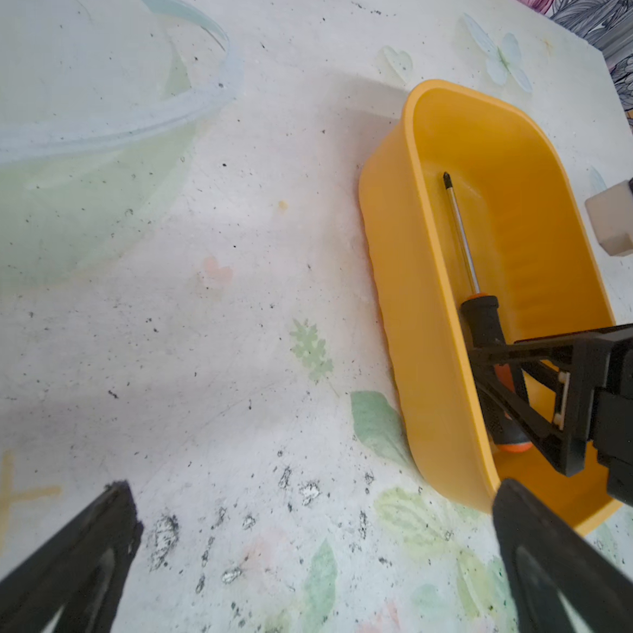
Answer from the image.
Q: What advance is still needed to bring the fingertips level with the screwdriver seen at <479, 308> (cm)? Round it. Digits only.
A: 17
Q: Align with the screwdriver seen at <479, 308>: left or right?
A: right
